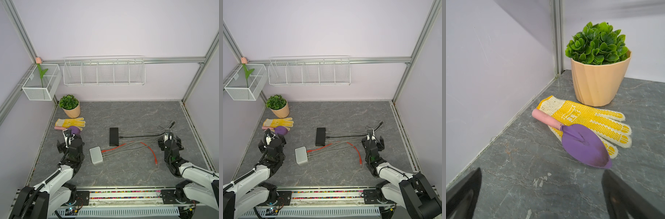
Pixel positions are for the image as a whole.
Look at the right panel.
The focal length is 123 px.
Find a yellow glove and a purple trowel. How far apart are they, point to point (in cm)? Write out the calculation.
Yellow glove: pixel (594, 119), depth ≈ 30.9 cm
Purple trowel: pixel (585, 144), depth ≈ 24.5 cm
Gap across the image ≈ 6.2 cm
Depth gap = 30.9 − 24.5 = 6.4 cm
Straight-line distance = √(gap across the image² + depth gap²) = √(6.2² + 6.4²) = 8.9 cm
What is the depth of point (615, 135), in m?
0.267
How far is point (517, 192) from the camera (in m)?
0.223
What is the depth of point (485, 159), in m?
0.283
